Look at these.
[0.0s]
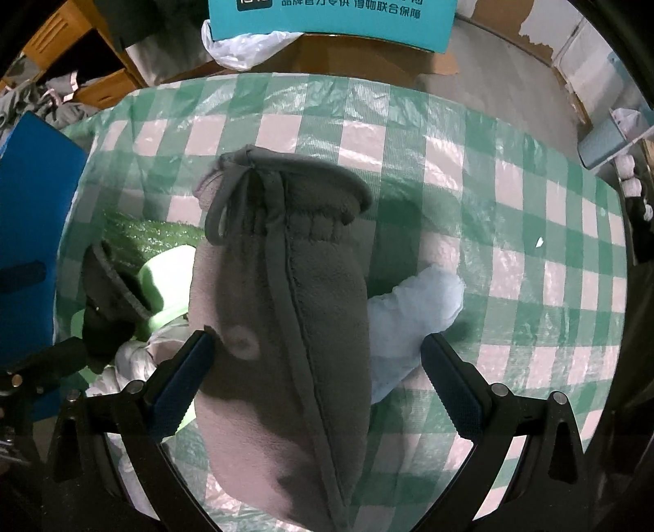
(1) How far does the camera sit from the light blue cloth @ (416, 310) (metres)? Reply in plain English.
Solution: Its depth is about 0.116 metres.
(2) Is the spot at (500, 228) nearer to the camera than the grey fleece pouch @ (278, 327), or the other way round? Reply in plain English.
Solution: The grey fleece pouch @ (278, 327) is nearer the lens.
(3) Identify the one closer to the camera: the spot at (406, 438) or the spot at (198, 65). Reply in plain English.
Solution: That would be the spot at (406, 438).
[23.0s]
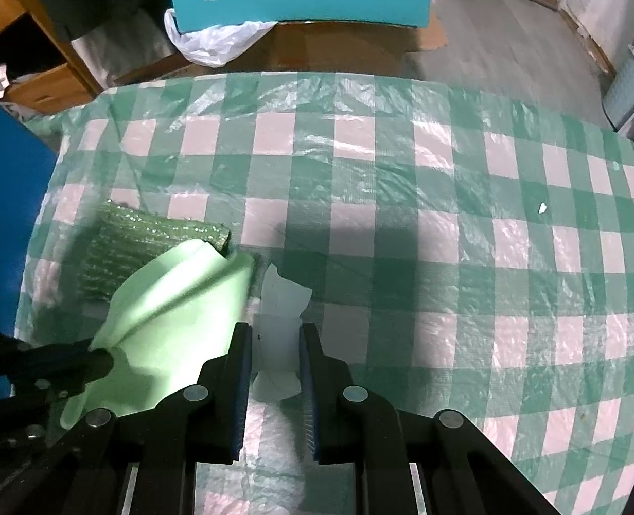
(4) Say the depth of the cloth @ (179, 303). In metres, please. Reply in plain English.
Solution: 0.176 metres.
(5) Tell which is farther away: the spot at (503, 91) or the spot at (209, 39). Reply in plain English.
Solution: The spot at (503, 91) lies farther out.
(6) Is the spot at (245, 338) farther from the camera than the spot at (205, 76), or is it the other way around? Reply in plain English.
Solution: My answer is the spot at (205, 76).
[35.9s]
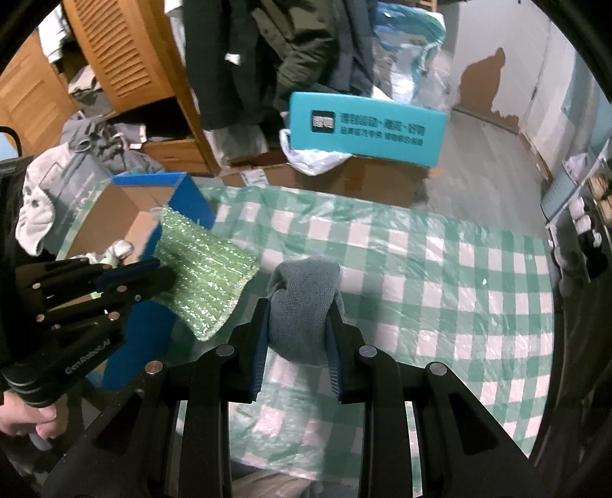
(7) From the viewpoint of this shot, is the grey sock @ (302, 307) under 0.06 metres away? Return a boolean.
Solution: false
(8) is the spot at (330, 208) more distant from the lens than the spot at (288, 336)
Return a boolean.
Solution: true
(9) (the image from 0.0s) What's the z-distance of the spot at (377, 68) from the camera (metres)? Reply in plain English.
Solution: The depth is 0.315 metres.
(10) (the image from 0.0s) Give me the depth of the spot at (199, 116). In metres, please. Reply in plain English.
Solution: The camera is 0.162 metres from the spot at (199, 116).
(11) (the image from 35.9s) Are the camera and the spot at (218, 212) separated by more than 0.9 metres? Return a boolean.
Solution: false
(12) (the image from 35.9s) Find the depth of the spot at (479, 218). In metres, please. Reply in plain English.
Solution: Its depth is about 0.733 metres.
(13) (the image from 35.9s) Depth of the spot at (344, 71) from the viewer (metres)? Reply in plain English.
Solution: Estimated at 0.399 metres.
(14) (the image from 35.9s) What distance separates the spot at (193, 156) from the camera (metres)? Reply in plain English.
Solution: The depth is 0.855 metres.
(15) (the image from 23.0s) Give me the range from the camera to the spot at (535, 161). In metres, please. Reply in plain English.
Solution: 0.209 metres, roughly.
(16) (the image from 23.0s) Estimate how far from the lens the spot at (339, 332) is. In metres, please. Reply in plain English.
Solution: Roughly 0.197 metres.
